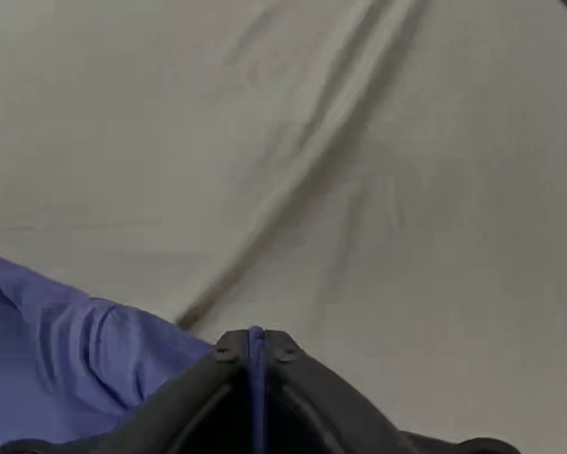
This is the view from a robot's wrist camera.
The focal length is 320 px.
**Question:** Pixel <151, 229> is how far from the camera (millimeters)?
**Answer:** 236 millimetres

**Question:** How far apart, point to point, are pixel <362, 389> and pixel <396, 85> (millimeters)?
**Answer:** 260 millimetres

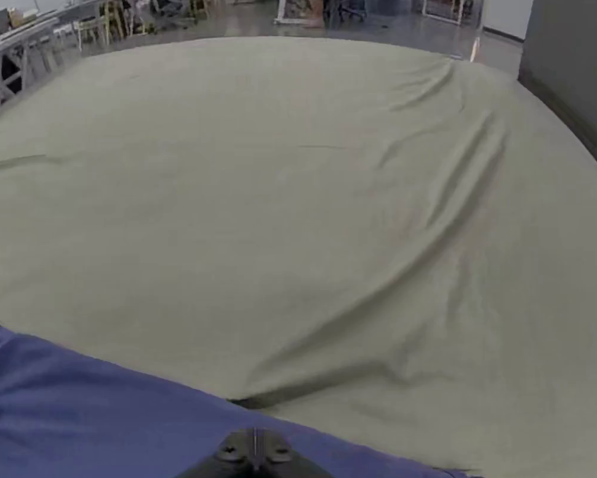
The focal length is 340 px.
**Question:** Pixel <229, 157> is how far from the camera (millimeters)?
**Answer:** 517 millimetres

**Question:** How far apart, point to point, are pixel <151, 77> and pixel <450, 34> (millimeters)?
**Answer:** 5415 millimetres

